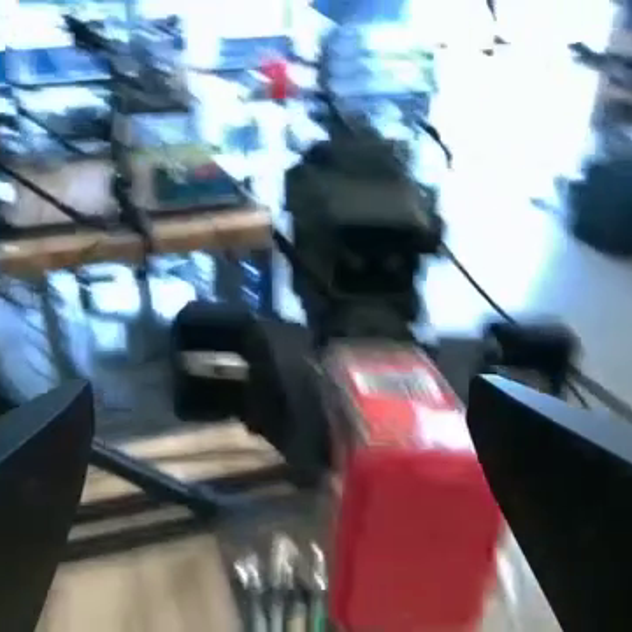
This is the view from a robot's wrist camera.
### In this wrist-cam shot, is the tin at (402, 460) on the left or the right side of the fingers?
right

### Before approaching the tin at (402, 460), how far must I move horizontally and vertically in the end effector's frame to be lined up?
right by 1.3 in, down by 1.4 in

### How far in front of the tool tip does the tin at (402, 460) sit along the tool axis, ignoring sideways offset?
1.3 in

